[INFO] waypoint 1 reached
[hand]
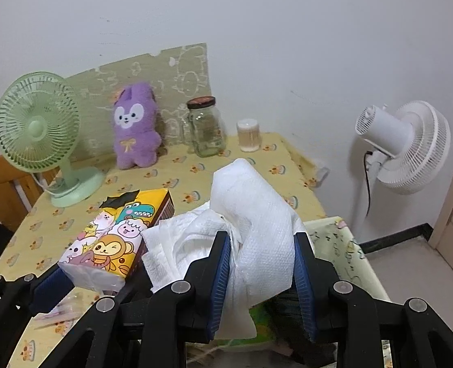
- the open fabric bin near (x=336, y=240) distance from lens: 23.9 centimeters
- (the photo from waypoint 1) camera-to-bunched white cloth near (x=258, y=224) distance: 11.4 centimeters
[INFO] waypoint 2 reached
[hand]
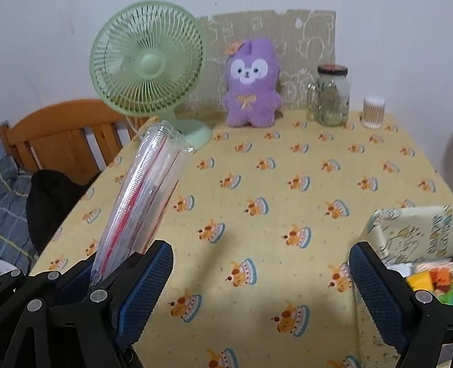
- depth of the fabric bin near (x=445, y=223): 17.7 centimeters
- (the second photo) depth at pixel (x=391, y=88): 55.0 centimeters
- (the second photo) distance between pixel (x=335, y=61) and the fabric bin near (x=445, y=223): 52.5 centimeters
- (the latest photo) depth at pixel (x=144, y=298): 8.5 centimeters
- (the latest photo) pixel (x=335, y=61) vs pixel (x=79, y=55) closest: pixel (x=335, y=61)
